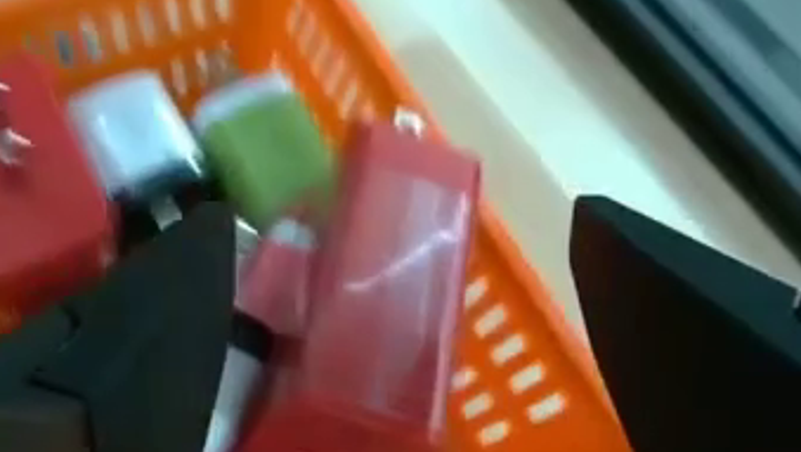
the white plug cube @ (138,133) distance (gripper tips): 9.0 centimetres
